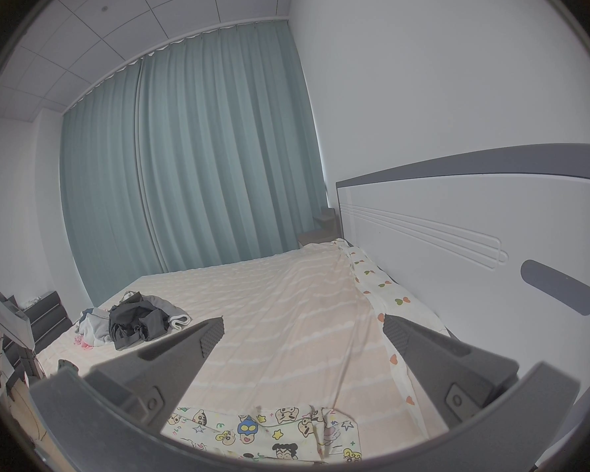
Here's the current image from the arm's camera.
Q: What is the range offset of the spot at (238, 248) behind the spot at (335, 338)? Report lengths in metres. Answer in JSON.
A: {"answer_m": 1.21}
Q: What is the range offset of the spot at (276, 137) behind the spot at (340, 97)? Report lengths in metres. Answer in JSON.
A: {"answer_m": 0.67}
Q: What is the range offset of the spot at (232, 129) behind the spot at (368, 82)? Report lengths in metres. Answer in JSON.
A: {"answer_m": 0.84}
Q: Could you estimate how far the spot at (291, 131) is from the camera? Report lengths in metres. Answer in JSON.
A: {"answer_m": 1.44}
Q: How far would I have to move to get from the spot at (232, 129) to the spot at (335, 338) in a straight line? Report lengths in metres. Answer in JSON.
A: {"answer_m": 1.66}
Q: Now find how far the spot at (340, 97) is from the spot at (291, 131). Report lengths in metres. Answer in JSON.
A: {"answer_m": 0.74}
